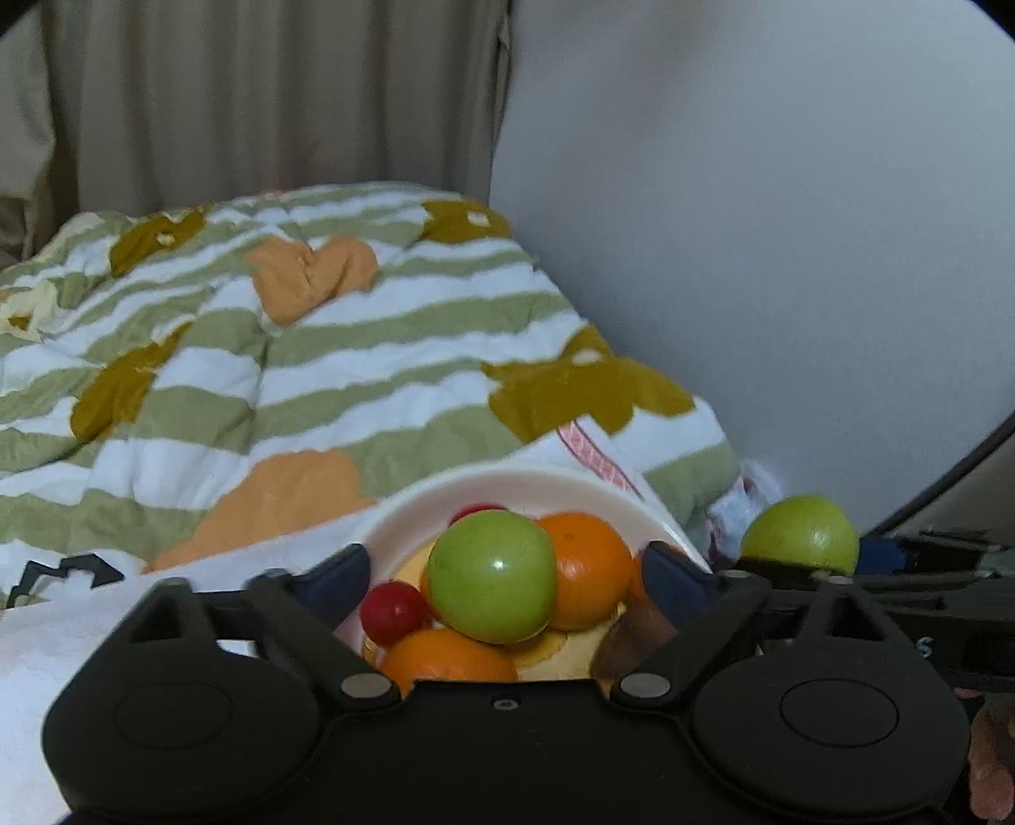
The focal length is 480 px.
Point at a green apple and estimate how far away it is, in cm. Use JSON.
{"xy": [491, 568], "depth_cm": 16.1}
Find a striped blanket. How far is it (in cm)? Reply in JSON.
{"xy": [174, 419], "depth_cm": 41.7}
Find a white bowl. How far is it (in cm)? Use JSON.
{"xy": [413, 516], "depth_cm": 23.0}
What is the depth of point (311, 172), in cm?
100.7
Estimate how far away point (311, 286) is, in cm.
64.3
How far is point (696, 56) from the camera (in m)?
0.505
